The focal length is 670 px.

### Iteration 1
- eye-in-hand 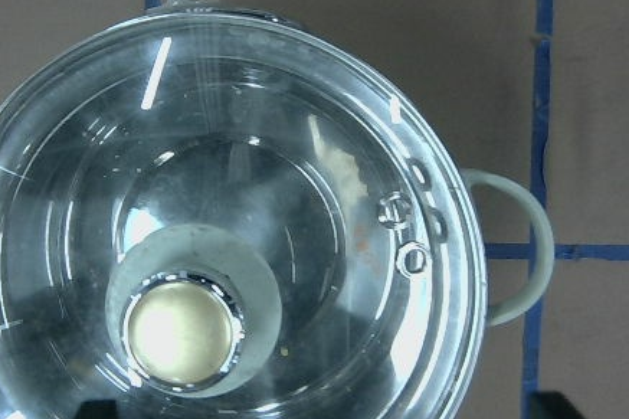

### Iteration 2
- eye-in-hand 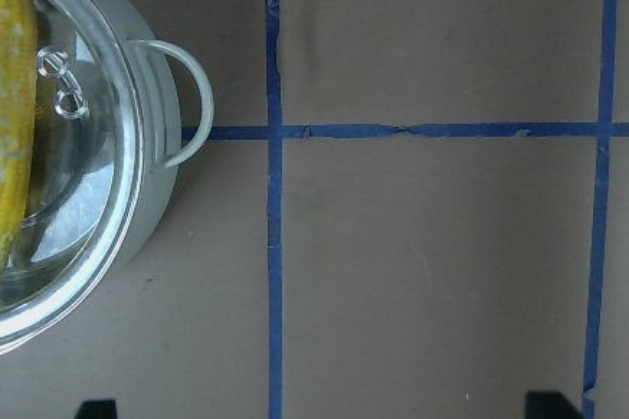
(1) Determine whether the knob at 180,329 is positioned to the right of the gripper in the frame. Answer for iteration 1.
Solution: No
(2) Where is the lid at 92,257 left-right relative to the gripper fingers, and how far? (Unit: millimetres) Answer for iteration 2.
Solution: Left by 108 mm
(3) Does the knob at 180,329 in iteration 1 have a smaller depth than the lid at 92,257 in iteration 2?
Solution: Yes
